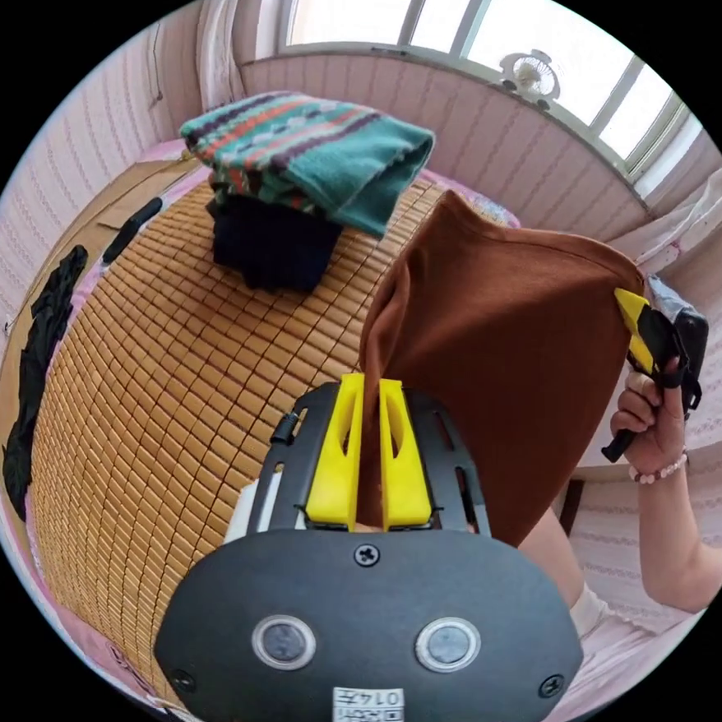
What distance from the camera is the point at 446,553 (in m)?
0.042

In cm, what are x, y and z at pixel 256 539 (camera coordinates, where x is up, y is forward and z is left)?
(-4.6, 4.6, 2.9)

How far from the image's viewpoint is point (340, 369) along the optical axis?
424mm

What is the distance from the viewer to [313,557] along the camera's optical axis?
0.141ft

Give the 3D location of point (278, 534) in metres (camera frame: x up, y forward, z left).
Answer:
(-0.044, 0.048, 0.022)

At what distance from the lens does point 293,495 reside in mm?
63

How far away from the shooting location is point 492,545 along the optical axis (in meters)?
0.042

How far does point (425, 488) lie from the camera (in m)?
0.065

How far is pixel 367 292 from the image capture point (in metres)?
0.489

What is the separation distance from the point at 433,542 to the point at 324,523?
1.27 inches

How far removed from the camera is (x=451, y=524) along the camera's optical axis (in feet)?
0.174

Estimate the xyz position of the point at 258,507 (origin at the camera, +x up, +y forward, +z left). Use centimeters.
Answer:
(-4.5, 6.0, 3.3)

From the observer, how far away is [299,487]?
0.214 ft
